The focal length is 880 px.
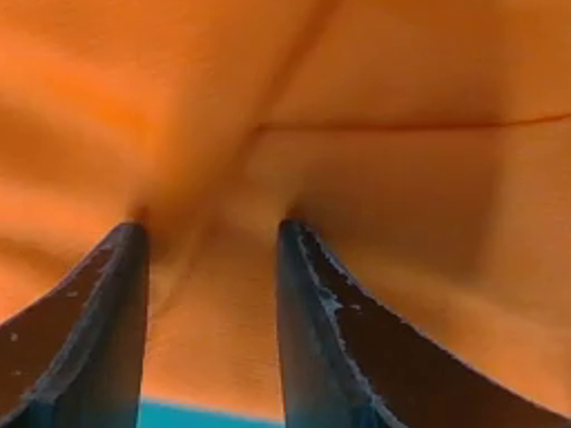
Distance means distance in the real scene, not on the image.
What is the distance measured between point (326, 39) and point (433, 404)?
2.67 inches

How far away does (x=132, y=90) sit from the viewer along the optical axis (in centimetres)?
13.8

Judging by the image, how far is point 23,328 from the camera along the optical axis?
9.5 cm

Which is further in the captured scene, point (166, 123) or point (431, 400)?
point (166, 123)

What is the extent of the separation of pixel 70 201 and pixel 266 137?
36 mm

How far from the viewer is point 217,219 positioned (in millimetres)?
148

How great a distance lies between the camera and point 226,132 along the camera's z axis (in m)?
0.139

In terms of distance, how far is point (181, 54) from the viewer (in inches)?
5.26

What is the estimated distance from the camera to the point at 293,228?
0.136 metres

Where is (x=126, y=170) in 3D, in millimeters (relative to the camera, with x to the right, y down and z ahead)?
(-27, -7, 145)

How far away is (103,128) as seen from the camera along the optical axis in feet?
0.466

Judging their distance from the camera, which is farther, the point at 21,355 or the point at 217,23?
the point at 217,23

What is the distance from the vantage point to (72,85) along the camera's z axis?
139 mm

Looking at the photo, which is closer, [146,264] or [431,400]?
[431,400]

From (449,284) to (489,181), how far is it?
0.019m

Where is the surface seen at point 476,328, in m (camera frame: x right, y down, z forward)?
(0.031, 0.018, 0.147)

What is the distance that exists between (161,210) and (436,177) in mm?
46

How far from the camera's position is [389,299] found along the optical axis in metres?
0.148

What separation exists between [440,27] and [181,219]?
0.053m

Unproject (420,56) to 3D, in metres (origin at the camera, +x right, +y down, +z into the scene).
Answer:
(0.020, -0.023, 0.129)

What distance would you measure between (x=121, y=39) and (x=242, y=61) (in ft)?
0.064
